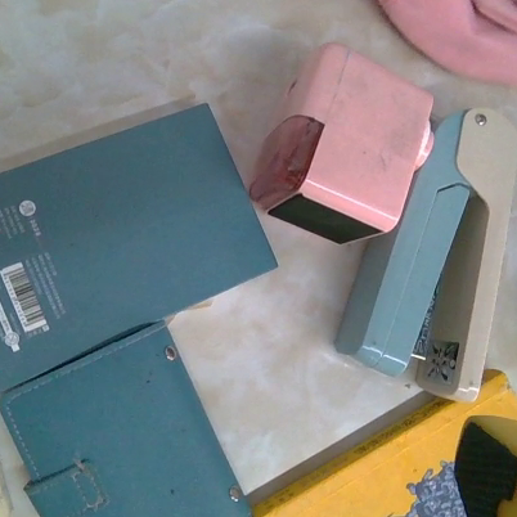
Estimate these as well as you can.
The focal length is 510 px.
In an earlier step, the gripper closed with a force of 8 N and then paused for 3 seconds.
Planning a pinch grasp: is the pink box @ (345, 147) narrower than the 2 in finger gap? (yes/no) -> No
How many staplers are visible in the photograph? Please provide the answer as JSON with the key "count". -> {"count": 1}
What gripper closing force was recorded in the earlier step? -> The recorded gripper closing force was 8 N.
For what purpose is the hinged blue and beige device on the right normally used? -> It is normally used to fasten sheets of paper together with staples.
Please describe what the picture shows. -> The picture shows two flat teal items, one bearing a barcode, beside a pink boxy object, a blue and beige stapling device and a yellow object on a pale marbled surface.
